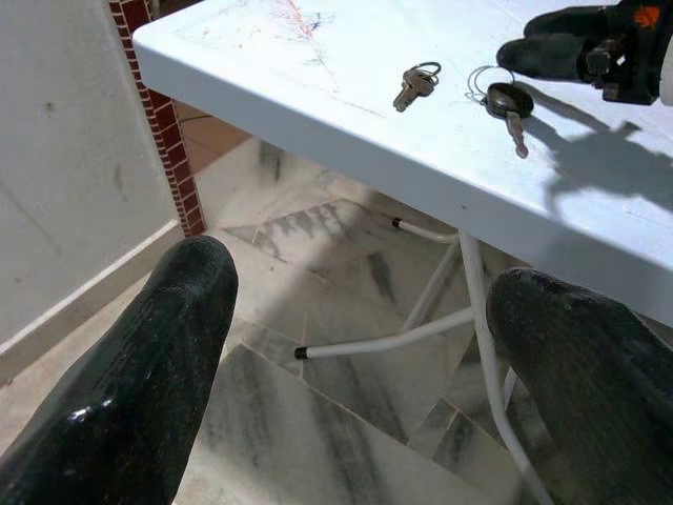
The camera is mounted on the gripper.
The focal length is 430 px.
**Given the spot at pixel (460, 194) and the spot at pixel (267, 205), return the one farther from the camera.**
the spot at pixel (267, 205)

**Given the spot at pixel (507, 311) and the spot at pixel (41, 209), return the one farther from the camera.**
the spot at pixel (41, 209)

**Given the spot at pixel (492, 163) and the spot at pixel (125, 316), return the one farther from the camera.**
the spot at pixel (492, 163)

**I want to know how far the spot at pixel (196, 278) is from the camera.**
0.080 meters

**Distance from the spot at pixel (125, 316) to the spot at pixel (507, 311)?**
0.078 meters

**distance from the spot at pixel (460, 194) to the spot at pixel (267, 205)?**
0.996 meters

**Find the real distance, not the image one, between the spot at pixel (492, 163) and the spot at pixel (41, 209).**
0.830 meters

